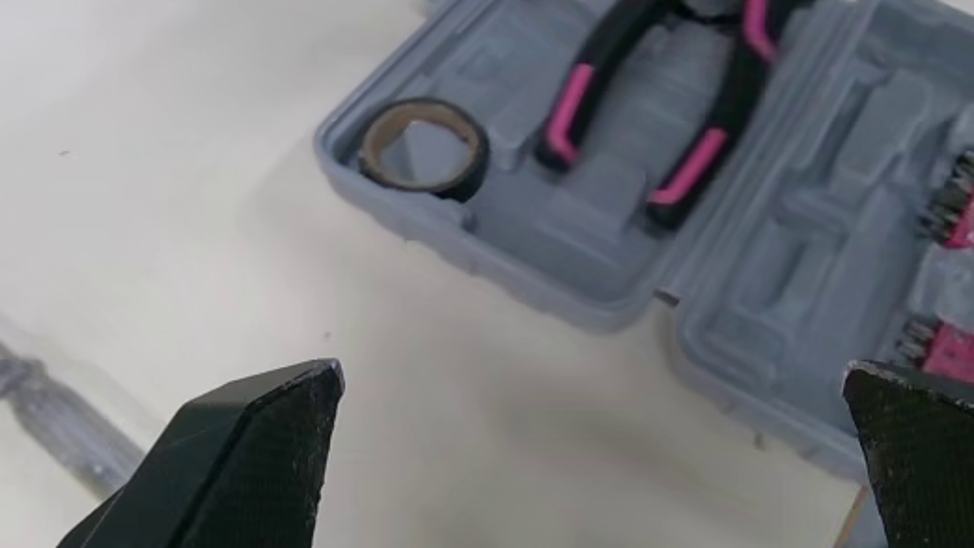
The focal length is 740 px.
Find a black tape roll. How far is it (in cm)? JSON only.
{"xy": [387, 125], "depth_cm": 24.9}
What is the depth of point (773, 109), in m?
0.26
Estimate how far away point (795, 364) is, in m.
0.22
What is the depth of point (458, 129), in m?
0.25
